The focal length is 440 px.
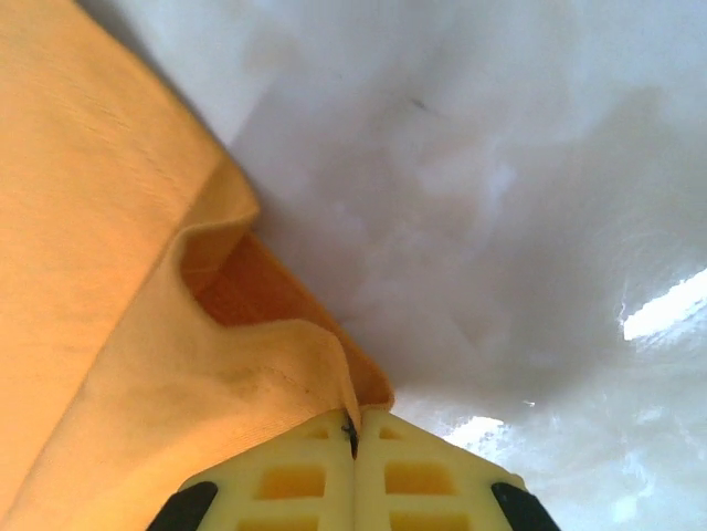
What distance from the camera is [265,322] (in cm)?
10.8

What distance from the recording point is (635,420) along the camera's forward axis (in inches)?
3.53

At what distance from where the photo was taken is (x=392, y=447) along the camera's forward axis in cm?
7.4

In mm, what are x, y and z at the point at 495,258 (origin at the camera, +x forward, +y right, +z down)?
(89, 29, -2)

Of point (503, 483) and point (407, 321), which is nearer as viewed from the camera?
point (503, 483)

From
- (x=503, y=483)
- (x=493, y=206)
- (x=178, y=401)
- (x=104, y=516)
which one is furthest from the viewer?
(x=104, y=516)

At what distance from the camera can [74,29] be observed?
103 millimetres

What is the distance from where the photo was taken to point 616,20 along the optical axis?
0.073 metres

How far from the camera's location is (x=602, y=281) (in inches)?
3.32

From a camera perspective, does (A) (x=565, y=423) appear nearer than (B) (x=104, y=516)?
Yes

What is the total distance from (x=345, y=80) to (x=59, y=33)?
0.074 m

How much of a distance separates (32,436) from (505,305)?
0.165m

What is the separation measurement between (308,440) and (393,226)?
0.046 metres

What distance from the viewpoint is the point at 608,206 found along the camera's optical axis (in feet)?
0.264

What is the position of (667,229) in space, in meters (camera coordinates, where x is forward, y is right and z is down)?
(0.079, 0.058, -0.007)

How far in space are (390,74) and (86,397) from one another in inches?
5.10

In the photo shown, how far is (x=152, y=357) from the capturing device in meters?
0.118

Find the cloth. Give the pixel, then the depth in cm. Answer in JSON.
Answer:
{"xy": [101, 278], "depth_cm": 12.3}
